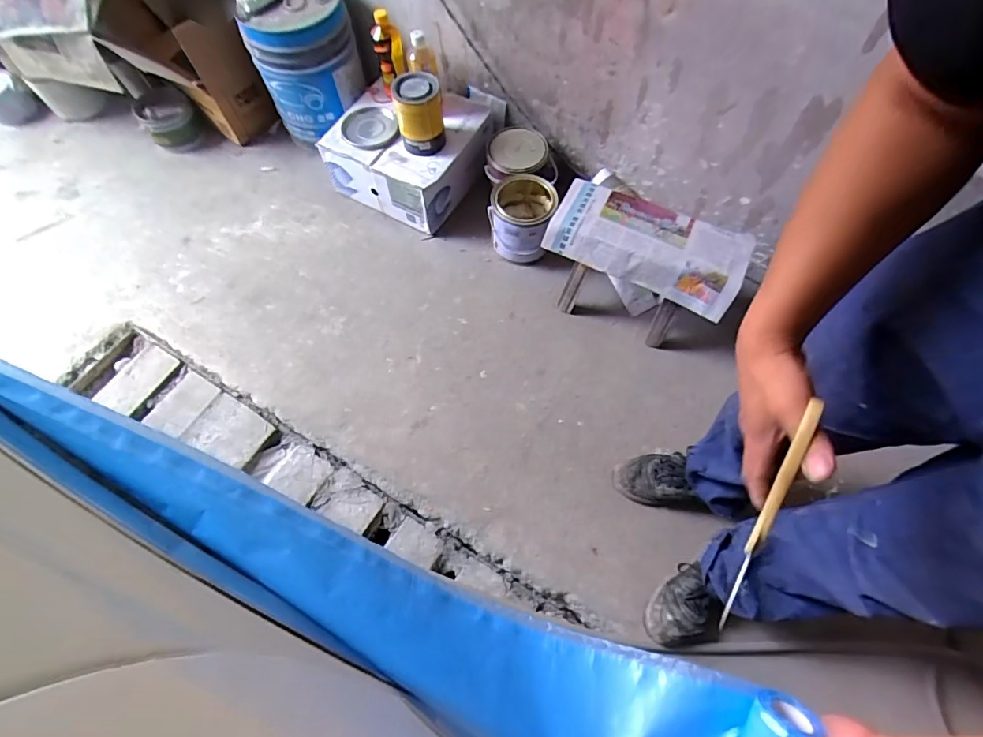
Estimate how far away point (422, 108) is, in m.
0.97
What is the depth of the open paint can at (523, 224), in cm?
112.6
